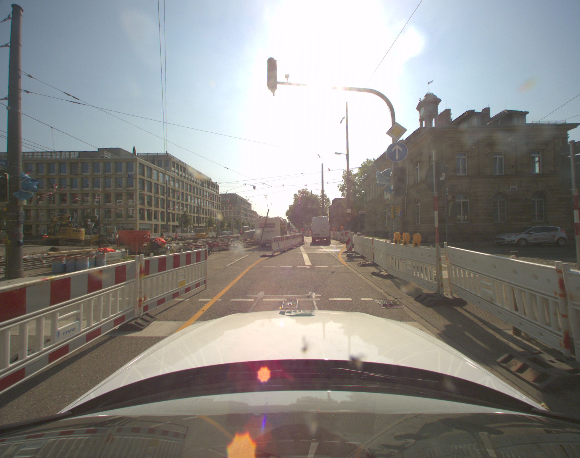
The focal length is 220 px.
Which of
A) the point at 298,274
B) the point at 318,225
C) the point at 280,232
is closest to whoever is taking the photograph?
the point at 298,274

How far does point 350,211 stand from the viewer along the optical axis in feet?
67.4

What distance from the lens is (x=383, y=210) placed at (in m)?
30.8

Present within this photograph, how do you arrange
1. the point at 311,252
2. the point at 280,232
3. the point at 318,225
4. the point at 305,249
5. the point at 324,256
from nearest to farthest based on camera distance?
the point at 324,256
the point at 311,252
the point at 305,249
the point at 280,232
the point at 318,225

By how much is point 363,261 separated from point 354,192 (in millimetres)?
51698

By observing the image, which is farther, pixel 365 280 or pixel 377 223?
pixel 377 223

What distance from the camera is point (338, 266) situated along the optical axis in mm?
8532

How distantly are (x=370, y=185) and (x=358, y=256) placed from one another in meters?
29.5

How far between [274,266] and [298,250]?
659 centimetres

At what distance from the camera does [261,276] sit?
704 cm

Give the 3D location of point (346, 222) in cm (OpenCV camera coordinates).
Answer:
(1646, -163, 6824)

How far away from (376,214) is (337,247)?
803 inches

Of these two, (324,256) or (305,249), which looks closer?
(324,256)

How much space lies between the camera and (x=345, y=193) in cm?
6612

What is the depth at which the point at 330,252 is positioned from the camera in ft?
44.3

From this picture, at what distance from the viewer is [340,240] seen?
2189 cm

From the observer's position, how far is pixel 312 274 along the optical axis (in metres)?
7.10

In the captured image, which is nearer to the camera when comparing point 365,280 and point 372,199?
point 365,280

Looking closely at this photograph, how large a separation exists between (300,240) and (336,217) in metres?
49.8

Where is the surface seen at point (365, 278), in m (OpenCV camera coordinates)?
(2.11, 1.48, 6.42)

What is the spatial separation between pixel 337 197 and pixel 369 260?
2618 inches

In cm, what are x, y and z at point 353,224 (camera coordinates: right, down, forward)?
(1860, -102, 6781)

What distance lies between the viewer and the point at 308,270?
7.77 m
